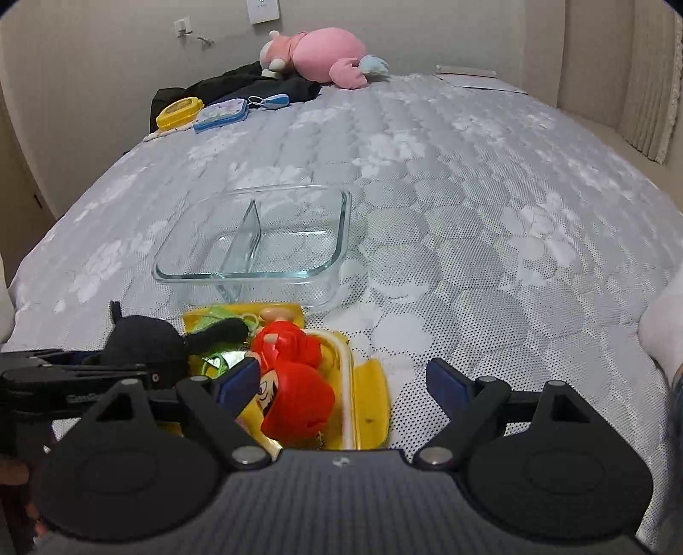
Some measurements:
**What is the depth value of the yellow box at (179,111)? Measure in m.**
0.772

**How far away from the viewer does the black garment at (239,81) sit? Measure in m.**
0.884

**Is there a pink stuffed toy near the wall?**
Yes, there is.

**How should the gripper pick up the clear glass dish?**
Gently by the rim, without knocking it.

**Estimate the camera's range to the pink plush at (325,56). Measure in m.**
0.847

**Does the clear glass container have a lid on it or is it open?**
The clear glass container is open, with no lid on it.

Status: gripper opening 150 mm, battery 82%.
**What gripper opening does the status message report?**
150 mm

